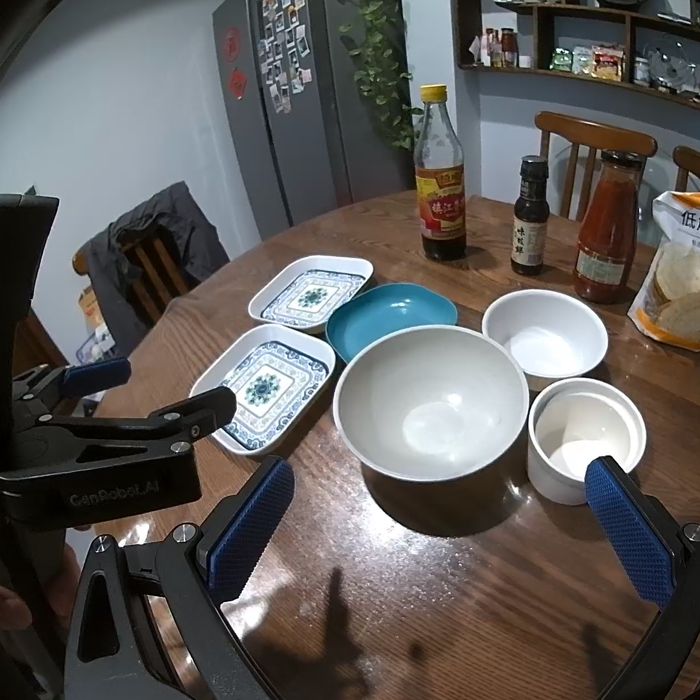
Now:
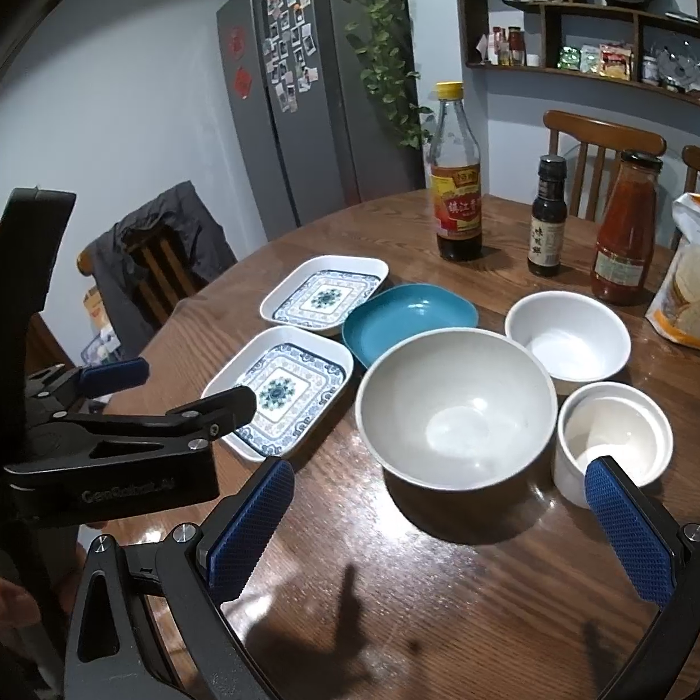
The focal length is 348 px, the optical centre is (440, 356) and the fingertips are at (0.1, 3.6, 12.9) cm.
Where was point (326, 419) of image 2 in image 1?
[308, 414]
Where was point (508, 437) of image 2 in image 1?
[482, 431]
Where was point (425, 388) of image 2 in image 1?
[402, 384]
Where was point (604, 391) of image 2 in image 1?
[578, 387]
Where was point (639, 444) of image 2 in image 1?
[614, 440]
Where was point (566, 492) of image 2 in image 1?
[540, 487]
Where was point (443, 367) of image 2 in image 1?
[419, 364]
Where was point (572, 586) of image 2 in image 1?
[550, 582]
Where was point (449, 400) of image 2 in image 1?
[425, 396]
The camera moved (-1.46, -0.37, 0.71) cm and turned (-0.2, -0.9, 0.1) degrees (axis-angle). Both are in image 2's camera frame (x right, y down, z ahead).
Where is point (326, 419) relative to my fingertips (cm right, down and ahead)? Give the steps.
In image 1: (308, 414)
Lens distortion: too large to triangulate
Depth ≈ 30.4 cm
Right of the camera ≈ -10.4 cm
Down from the camera ≈ 5.7 cm
From the fingertips = (right, down, depth) - fingertips = (-10.4, 5.7, 30.4) - (0.1, 3.6, 12.9) = (-10.5, 2.1, 17.5) cm
If I closed now, would that point be between the fingertips? no
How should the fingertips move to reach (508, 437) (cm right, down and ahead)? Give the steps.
In image 1: (482, 431)
Lens distortion: small
With the camera's turn undone = (482, 431) rotated by (0.2, 0.9, -0.1) degrees = (488, 430)
Disparity in x = 488 - 508 = -20 px
Pixels from centre = 488 - 440 = 48 px
Depth = (focal length · move right - pixels from centre · move ahead) / disparity = (348 · (-1.46) - 48 · 0.71) / (-20) = (-508.08 - 34.08) / (-20) = -542.16 / (-20) = 27.1 cm
Right of the camera ≈ 5.5 cm
Down from the camera ≈ 6.5 cm
From the fingertips = (right, down, depth) - fingertips = (5.5, 6.5, 27.1) - (0.1, 3.6, 12.9) = (5.4, 2.9, 14.2) cm
If I closed now, would that point be between the fingertips? no
